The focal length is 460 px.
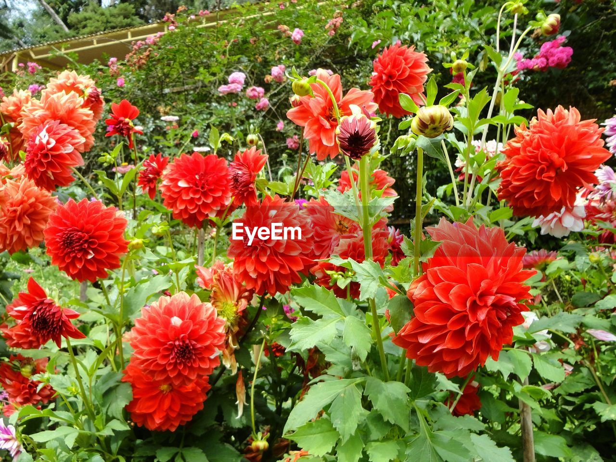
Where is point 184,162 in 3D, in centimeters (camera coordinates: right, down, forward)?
(-22, -12, 83)

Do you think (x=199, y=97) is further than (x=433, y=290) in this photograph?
Yes

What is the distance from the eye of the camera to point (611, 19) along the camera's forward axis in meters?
2.62

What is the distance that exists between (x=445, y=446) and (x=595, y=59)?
10.2 ft

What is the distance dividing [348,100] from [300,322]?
0.33 m

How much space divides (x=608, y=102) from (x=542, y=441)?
2922 millimetres

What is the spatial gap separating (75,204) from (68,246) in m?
0.07

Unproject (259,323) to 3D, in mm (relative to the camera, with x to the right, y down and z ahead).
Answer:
(-86, 165, 814)

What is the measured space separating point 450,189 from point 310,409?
0.68 m

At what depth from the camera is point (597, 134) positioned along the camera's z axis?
0.65m

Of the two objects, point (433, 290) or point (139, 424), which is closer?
point (433, 290)

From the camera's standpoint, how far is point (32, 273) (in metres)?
3.20

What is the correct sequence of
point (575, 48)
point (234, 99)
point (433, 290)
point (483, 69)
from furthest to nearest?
point (234, 99) → point (575, 48) → point (483, 69) → point (433, 290)

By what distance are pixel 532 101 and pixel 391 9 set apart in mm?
1126

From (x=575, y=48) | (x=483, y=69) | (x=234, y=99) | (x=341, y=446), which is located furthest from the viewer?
(x=234, y=99)

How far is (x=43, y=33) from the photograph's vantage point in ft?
14.4

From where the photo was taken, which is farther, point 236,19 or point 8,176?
point 236,19

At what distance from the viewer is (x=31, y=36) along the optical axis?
463 centimetres

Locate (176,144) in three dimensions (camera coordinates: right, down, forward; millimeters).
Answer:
(-1202, -793, 4184)

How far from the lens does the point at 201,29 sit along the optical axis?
4.54m

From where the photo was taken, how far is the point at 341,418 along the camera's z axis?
20.5 inches

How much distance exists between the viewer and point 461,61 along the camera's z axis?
79 centimetres

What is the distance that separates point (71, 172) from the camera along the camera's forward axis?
95 centimetres
